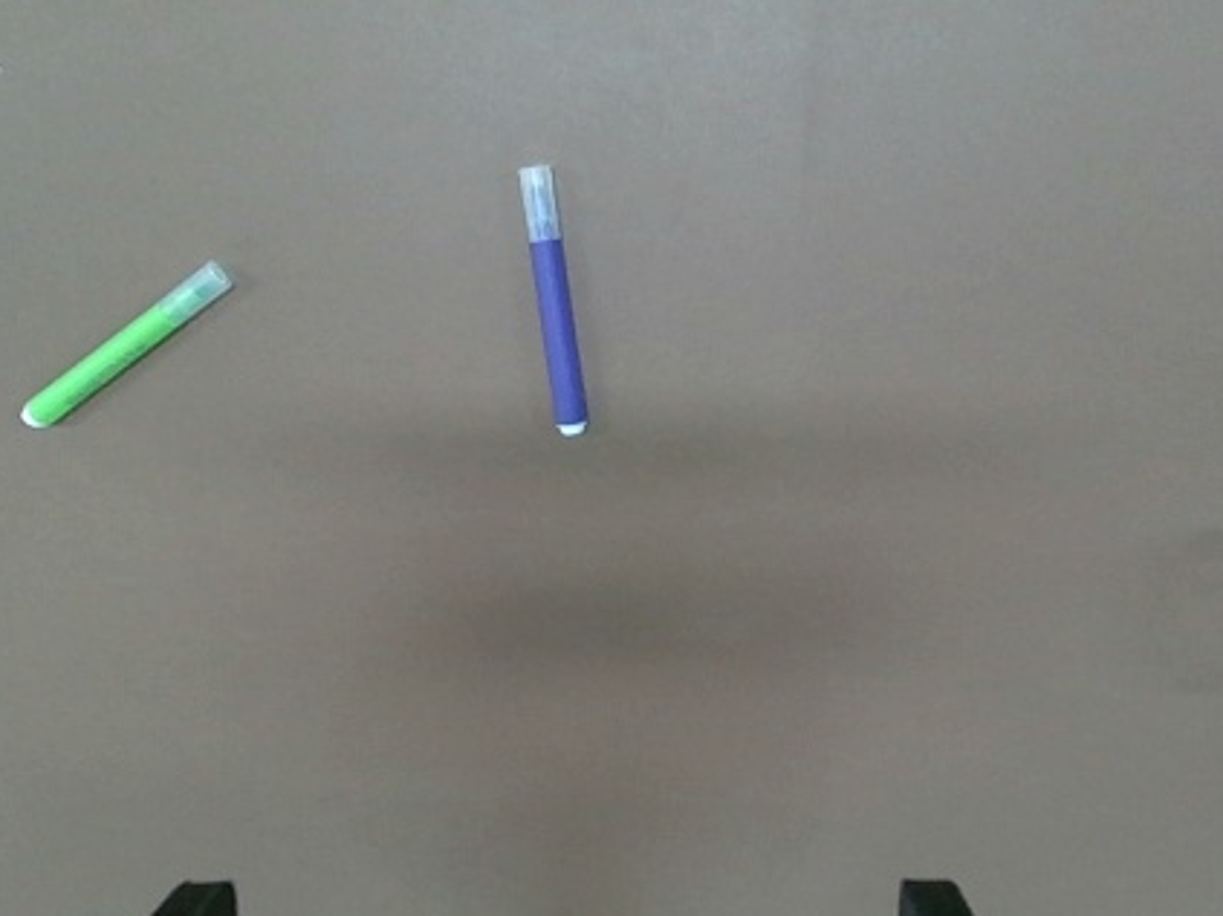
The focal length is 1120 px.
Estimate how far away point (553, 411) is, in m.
0.566
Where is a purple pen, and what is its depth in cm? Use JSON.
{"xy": [553, 301], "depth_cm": 54.0}
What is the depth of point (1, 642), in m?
0.616
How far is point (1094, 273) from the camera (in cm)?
53.5
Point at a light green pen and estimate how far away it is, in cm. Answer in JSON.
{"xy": [128, 348], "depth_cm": 55.9}
